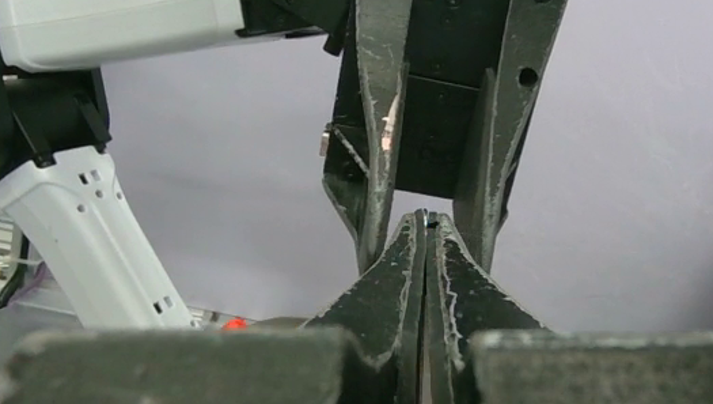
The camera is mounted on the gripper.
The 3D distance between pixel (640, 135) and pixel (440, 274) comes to 27 inches.
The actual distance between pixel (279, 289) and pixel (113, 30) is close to 18 inches.
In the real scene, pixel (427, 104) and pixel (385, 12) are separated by 2 inches, point to point.
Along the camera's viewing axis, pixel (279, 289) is 31 inches out.
